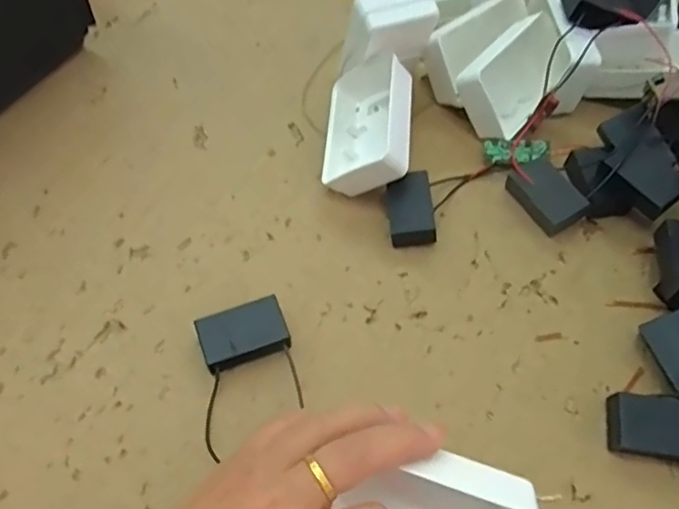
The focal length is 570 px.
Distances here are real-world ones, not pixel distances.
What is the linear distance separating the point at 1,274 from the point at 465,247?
28.8 cm

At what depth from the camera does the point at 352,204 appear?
38.4 centimetres

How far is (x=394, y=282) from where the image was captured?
0.355m

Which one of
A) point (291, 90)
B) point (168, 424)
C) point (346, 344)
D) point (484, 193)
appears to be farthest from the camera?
point (291, 90)

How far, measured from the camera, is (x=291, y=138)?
41.7cm

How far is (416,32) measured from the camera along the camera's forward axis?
382mm

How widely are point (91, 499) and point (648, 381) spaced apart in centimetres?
30.4

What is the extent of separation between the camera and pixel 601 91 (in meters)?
0.433

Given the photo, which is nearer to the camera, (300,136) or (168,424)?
(168,424)

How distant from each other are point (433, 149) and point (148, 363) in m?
0.241

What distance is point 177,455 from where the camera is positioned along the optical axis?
293 mm

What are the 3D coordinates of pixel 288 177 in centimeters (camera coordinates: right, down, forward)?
(-3.6, -5.3, 39.7)

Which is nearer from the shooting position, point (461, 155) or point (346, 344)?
point (346, 344)

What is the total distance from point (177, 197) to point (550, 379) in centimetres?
26.0

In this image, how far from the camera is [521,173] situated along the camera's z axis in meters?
0.382

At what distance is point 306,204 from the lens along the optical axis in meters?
0.385

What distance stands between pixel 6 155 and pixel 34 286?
4.45 inches

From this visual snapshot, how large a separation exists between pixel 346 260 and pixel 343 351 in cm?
6.1

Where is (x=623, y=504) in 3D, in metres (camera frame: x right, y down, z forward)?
(0.143, 0.125, 0.288)

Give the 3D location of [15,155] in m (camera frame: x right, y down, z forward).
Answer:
(-0.226, -0.069, 0.398)

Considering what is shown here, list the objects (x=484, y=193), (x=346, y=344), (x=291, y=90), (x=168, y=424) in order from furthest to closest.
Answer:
(x=291, y=90)
(x=484, y=193)
(x=346, y=344)
(x=168, y=424)

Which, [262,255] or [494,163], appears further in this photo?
[494,163]

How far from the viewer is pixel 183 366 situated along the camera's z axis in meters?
0.320
